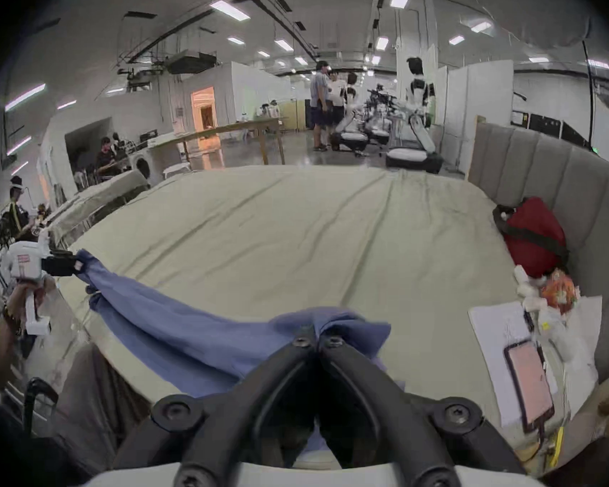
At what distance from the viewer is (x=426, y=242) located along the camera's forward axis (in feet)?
1.411

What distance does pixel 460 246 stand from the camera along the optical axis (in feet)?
1.326

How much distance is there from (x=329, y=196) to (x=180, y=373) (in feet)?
2.077

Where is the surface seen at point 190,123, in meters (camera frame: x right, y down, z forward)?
(-4.522, -4.619, 6.258)

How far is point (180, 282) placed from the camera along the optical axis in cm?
38.0

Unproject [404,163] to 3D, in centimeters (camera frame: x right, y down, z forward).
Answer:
(115.6, -94.3, 205.2)

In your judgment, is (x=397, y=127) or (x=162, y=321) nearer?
(x=162, y=321)

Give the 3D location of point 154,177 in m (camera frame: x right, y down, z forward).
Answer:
(-2.127, -0.921, 2.287)

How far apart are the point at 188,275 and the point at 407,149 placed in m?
2.563

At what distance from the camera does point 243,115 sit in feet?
20.738

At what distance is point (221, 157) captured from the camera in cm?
476.1

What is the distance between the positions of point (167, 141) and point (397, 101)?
2720mm

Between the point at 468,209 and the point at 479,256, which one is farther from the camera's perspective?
the point at 468,209

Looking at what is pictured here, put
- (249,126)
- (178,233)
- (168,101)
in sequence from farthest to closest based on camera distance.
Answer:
(168,101) → (249,126) → (178,233)

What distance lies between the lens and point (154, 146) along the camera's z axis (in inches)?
78.34

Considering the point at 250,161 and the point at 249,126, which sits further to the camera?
the point at 250,161

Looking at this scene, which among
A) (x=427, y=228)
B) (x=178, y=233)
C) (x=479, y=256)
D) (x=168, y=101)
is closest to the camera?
(x=479, y=256)

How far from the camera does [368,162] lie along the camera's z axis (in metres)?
2.865

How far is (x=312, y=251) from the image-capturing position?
1.431 feet

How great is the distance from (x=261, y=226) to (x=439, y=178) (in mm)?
883

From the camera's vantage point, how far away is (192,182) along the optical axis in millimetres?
1050

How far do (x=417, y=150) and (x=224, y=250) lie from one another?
250.1cm

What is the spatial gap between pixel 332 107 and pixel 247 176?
322.7cm
